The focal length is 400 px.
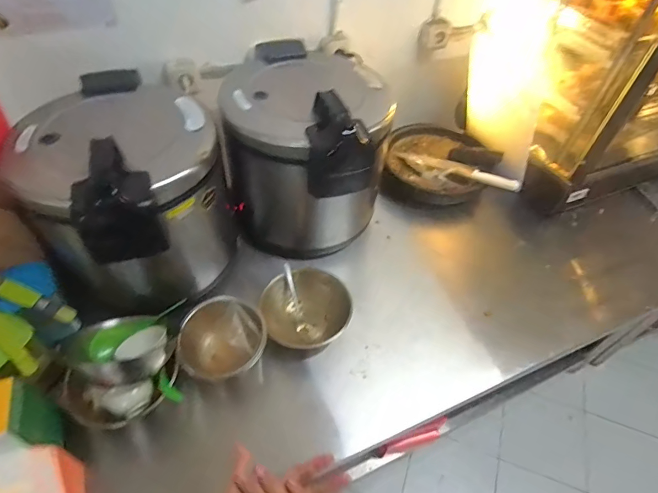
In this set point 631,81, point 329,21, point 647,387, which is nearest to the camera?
point 631,81

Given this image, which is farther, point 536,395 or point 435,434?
point 536,395

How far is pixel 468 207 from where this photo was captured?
3.800ft

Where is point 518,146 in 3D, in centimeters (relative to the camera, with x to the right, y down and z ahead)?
(52.3, -27.5, 113.0)

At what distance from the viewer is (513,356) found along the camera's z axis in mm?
872

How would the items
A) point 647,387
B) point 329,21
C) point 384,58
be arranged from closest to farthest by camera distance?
point 329,21 → point 384,58 → point 647,387

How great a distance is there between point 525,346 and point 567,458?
95.0 centimetres

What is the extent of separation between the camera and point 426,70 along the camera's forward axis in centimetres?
135.1

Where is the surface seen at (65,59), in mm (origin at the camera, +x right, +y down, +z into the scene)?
(-612, -435, 933)

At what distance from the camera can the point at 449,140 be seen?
1.265 m

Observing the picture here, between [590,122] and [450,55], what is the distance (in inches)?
20.61

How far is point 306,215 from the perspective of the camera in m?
0.959

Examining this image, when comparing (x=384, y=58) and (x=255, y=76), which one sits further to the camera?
(x=384, y=58)

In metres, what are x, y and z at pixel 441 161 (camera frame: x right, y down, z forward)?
(0.341, -0.259, 1.238)

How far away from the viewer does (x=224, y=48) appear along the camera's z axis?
109.7 cm

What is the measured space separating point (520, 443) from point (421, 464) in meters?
0.412

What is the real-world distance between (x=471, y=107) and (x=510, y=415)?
1169mm

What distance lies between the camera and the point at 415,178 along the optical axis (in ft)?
3.808

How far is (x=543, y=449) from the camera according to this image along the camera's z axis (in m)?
1.518

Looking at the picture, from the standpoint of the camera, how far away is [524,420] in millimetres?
1561

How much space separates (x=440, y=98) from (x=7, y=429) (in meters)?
1.416

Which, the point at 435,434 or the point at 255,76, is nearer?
the point at 255,76

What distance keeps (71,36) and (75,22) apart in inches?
1.26
